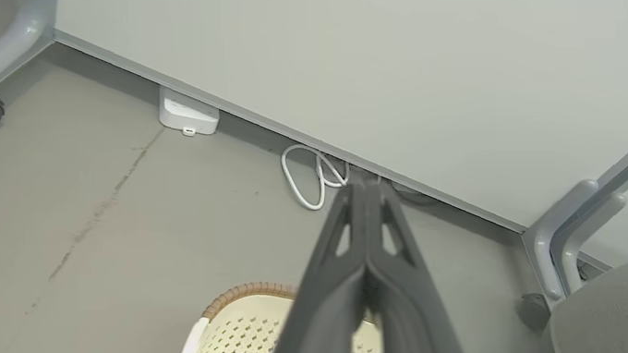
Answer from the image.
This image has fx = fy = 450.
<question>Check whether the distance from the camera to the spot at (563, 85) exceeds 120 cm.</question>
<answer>no</answer>
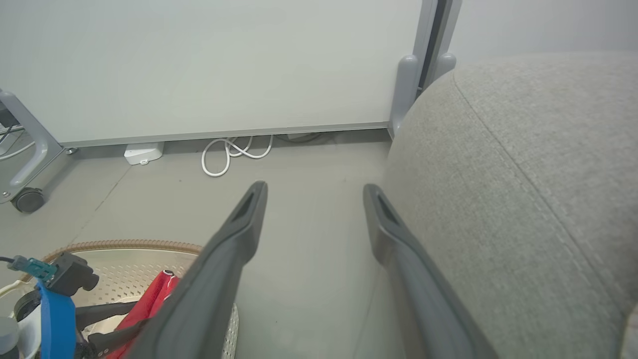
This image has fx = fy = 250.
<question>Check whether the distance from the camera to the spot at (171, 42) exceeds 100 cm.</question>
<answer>no</answer>
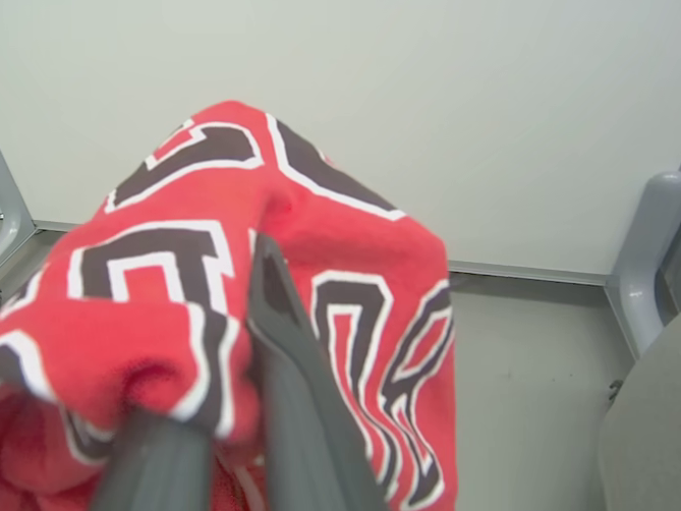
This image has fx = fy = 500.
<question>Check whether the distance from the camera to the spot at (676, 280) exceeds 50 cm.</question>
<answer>yes</answer>
